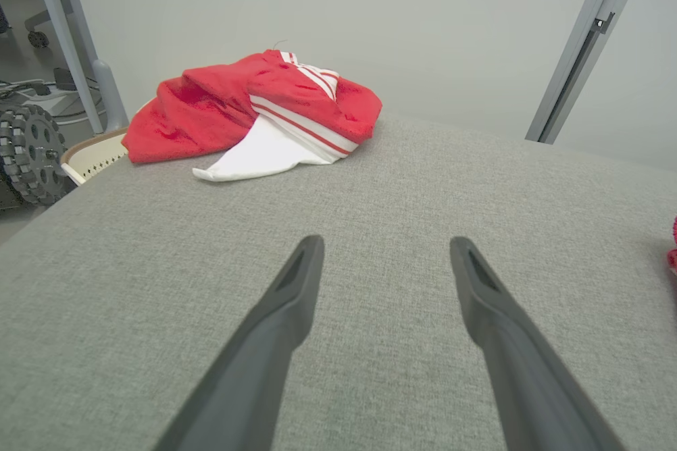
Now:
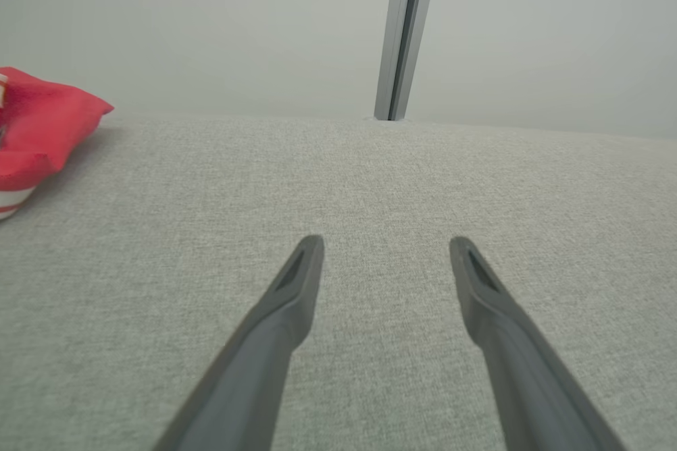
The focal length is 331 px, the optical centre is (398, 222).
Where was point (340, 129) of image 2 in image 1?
[525, 144]
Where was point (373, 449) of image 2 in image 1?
[575, 319]
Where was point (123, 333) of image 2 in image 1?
[429, 227]
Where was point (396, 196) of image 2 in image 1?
[577, 196]
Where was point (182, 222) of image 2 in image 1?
[443, 180]
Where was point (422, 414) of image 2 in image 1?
[604, 314]
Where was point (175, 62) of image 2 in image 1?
[383, 75]
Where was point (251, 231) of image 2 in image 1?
[484, 194]
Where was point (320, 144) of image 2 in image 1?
[515, 151]
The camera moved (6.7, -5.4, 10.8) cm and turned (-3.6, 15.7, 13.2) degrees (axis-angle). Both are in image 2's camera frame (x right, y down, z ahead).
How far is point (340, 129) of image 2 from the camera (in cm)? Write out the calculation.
Match in image 1: (525, 144)
Lens distortion: small
Without the rotation = (525, 144) rotated by (3.6, -15.7, -13.2) degrees = (409, 111)
Parallax in x = 409 - 340 = 69 px
Pixels from centre = 409 - 398 = 11 px
Depth = (focal length * move right - pixels from centre * move ahead) / parallax = (331 * 6.7 - 11 * 10.8) / 69 = (2217.7 - 118.8) / 69 = 2098.9 / 69 = 30.4 cm
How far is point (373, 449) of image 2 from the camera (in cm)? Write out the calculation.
Match in image 1: (575, 319)
Lens distortion: small
Without the rotation = (575, 319) rotated by (3.6, -15.7, -13.2) degrees = (483, 260)
Parallax in y = 260 - 449 = -189 px
Pixels from centre = 260 - 222 = 38 px
Depth = (focal length * move down - pixels from centre * move ahead) / parallax = (331 * (-5.4) - 38 * 10.8) / (-189) = (-1787.4 - 410.4) / (-189) = -2197.8 / (-189) = 11.6 cm
